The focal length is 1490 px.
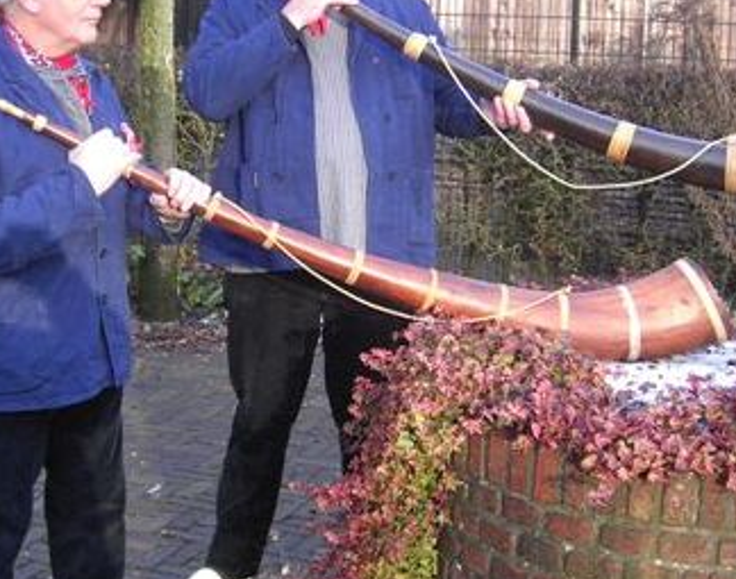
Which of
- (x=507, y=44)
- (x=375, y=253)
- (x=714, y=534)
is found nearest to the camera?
(x=714, y=534)

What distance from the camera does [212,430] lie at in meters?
6.68

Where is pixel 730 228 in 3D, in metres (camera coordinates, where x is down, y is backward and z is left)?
(-0.34, -8.26, -1.98)

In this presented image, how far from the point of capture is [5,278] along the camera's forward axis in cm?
340

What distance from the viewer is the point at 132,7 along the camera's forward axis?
1900 centimetres

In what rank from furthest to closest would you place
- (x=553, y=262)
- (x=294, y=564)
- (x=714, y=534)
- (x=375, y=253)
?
(x=553, y=262) → (x=294, y=564) → (x=375, y=253) → (x=714, y=534)

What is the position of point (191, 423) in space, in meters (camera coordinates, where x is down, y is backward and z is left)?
(0.61, -6.80, 0.80)

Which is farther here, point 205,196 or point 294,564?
point 294,564

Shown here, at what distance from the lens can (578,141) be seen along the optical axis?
3.68m

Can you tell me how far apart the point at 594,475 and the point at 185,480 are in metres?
3.30

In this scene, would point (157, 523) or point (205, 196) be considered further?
point (157, 523)

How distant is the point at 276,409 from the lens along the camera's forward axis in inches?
164

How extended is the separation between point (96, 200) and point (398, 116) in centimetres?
104

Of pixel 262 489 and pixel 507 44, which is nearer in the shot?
pixel 262 489

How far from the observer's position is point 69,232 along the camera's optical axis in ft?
10.8

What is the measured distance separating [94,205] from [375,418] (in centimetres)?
78

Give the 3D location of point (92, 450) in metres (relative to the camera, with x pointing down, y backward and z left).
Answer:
(0.40, -3.68, 0.69)

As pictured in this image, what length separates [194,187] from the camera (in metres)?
3.53

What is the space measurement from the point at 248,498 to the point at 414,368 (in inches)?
52.2

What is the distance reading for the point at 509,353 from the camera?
10.3 ft

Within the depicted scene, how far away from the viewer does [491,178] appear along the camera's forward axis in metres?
9.56

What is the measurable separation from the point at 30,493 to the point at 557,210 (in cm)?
617

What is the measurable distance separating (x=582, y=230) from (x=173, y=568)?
5.08m
